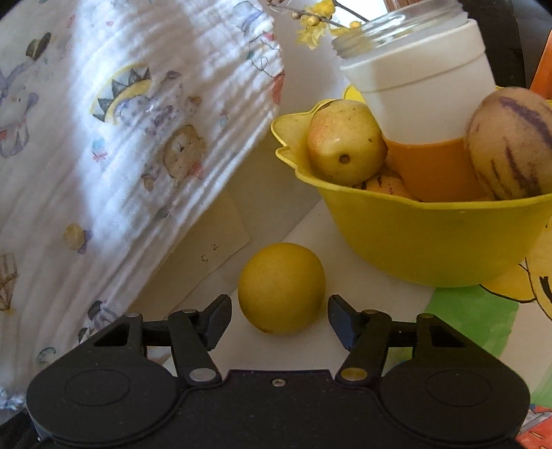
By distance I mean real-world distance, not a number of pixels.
Give an estimate of the distance between the spot at column 148, row 43 and the spot at column 150, row 289. Use a full sentence.
The spot at column 150, row 289 lies at a distance from the spot at column 148, row 43 of about 15 cm.
Looking at this photo, is the spot at column 105, row 220 or the spot at column 174, row 210 farther from where the picture was taken? Use a full sentence.
Out of the spot at column 105, row 220 and the spot at column 174, row 210, the one further from the camera is the spot at column 174, row 210.
How far is the spot at column 296, row 350 from the spot at column 422, row 106? Reply in plain English.
Straight-line distance, the spot at column 296, row 350 to the spot at column 422, row 106: 15 cm.
Estimate the camera's range to the spot at column 296, row 350. Use a full sentence.
Looking through the camera, the spot at column 296, row 350 is about 15 cm away.
Depth-wise, which is further back, the spot at column 174, row 155 or the spot at column 422, row 106? Use a full sentence.
Ranking the spot at column 174, row 155 and the spot at column 422, row 106 by depth, the farther comes out as the spot at column 174, row 155.
Need depth of the spot at column 148, row 43 from the camera. Use a full sentence.
The image puts the spot at column 148, row 43 at a depth of 9 cm.
Estimate, in the real 3D scene, the distance from the spot at column 174, row 210 to the spot at column 105, row 220. Use a full sentence.
The straight-line distance between the spot at column 174, row 210 and the spot at column 105, row 220 is 4 cm.
For this image, determine the depth of the spot at column 150, row 289. Use a full sentence.
From where the picture was taken, the spot at column 150, row 289 is about 16 cm away.
